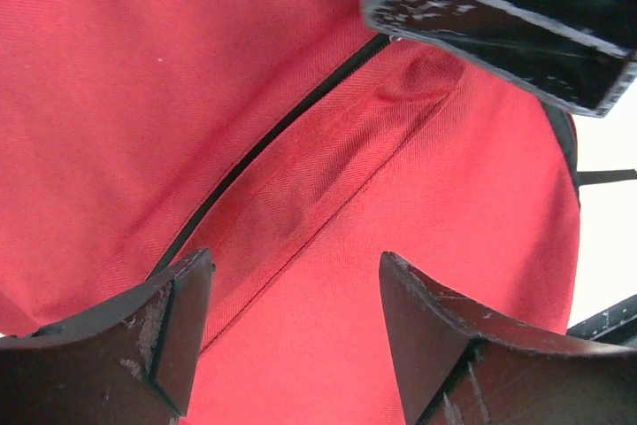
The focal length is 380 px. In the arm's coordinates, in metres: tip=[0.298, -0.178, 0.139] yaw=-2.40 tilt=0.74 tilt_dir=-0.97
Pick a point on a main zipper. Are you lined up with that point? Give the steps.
Main zipper: at (376, 44)
Going straight down, the gripper lands at: (281, 237)
Error right in the image ≈ 0.043 m
Error up in the image ≈ 0.092 m
Image right, in the arm's axes = (cos(yaw), sin(yaw)) = (cos(-2.40), sin(-2.40)) = (-0.737, -0.675)
Image up, in the arm's axes = (-sin(yaw), cos(yaw)) = (0.675, -0.737)
Move = error right * image right + error up * image up = 0.043 * (-0.737, -0.675) + 0.092 * (0.675, -0.737) = (0.030, -0.097) m
Target = tip + move = (0.298, -0.178) + (0.030, -0.097) = (0.328, -0.275) m
Length of the move = sqrt(0.030^2 + (-0.097)^2) = 0.102 m
Lined up (within 0.02 m)? 0.102 >= 0.02, so no
